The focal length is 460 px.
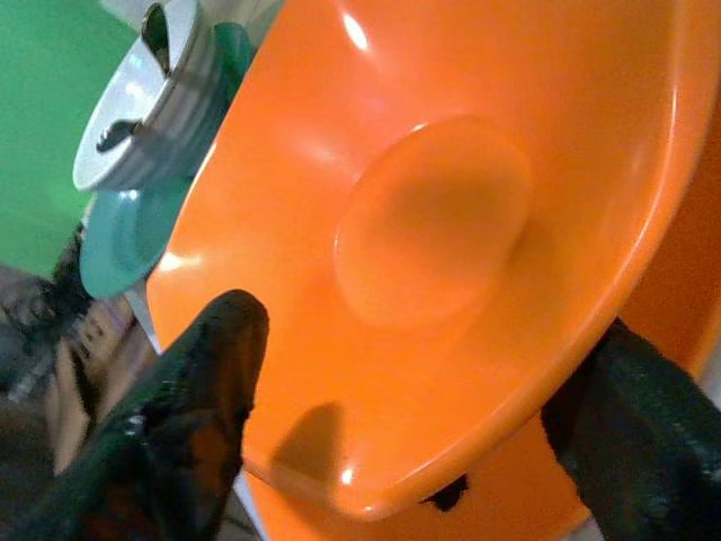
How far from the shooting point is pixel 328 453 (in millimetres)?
98

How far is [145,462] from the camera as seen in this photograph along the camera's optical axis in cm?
6.0

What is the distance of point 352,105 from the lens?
198 mm

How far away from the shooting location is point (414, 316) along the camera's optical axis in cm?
14.9

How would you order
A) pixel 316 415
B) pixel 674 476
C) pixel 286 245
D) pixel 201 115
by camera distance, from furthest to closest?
pixel 201 115 → pixel 286 245 → pixel 316 415 → pixel 674 476

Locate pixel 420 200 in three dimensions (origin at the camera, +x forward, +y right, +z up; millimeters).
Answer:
(170, 22, 24)

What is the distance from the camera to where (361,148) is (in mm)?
201

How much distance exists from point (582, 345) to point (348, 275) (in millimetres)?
122

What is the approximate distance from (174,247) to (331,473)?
0.14 m

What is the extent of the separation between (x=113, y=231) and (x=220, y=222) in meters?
0.24

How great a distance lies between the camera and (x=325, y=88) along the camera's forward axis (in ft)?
0.65

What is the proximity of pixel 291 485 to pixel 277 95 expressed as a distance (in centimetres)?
16.3

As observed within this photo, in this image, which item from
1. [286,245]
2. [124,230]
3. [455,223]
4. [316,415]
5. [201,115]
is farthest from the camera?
[124,230]

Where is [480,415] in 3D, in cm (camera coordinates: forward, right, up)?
(7.3, 1.9, -2.4)

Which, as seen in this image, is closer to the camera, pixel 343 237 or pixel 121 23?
pixel 343 237

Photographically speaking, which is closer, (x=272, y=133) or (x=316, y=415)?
(x=316, y=415)

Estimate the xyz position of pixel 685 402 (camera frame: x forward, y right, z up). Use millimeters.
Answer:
(63, 45, -19)

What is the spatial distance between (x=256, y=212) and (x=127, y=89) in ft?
0.84

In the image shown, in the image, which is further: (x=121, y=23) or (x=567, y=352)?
(x=121, y=23)

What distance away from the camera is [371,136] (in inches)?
7.81

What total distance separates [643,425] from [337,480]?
0.176 feet

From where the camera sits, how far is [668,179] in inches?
2.44

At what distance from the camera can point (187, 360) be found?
0.07 meters
